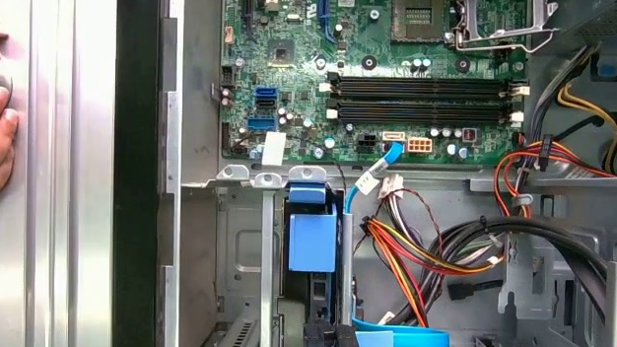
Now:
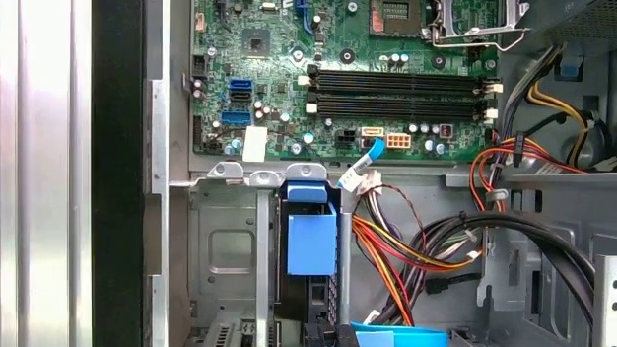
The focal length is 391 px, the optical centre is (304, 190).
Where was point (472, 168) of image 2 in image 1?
[496, 172]
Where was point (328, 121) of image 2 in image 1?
[349, 126]
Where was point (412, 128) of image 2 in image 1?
[433, 132]
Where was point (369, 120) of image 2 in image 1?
[390, 125]
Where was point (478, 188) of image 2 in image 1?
[503, 193]
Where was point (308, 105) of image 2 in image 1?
[328, 111]
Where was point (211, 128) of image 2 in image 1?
[238, 134]
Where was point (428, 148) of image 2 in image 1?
[450, 152]
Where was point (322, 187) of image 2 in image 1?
[323, 189]
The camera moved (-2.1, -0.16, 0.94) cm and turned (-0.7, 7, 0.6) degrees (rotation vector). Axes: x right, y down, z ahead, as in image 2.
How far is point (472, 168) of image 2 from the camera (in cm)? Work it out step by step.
Same point in image 1: (496, 172)
Lens distortion: small
Without the rotation = (496, 172) rotated by (0.7, -7, -0.6) degrees = (440, 167)
Shift in x = 440 - 472 = -32 px
Pixels from centre = 440 - 304 = 136 px
Depth = (focal length * move right - pixels from centre * move ahead) / shift = (391 * (-2.1) - 136 * 0.94) / (-32) = (-821.1 - 127.84) / (-32) = -948.94 / (-32) = 29.7 cm
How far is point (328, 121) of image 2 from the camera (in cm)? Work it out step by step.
Same point in image 1: (349, 126)
Lens distortion: small
Without the rotation = (349, 126) rotated by (0.7, -7, -0.6) degrees = (300, 121)
Shift in x = 300 - 328 = -28 px
Pixels from centre = 300 - 304 = -4 px
Depth = (focal length * move right - pixels from centre * move ahead) / shift = (391 * (-2.1) - (-4) * 0.94) / (-28) = (-821.1 - (-3.76)) / (-28) = -817.34 / (-28) = 29.2 cm
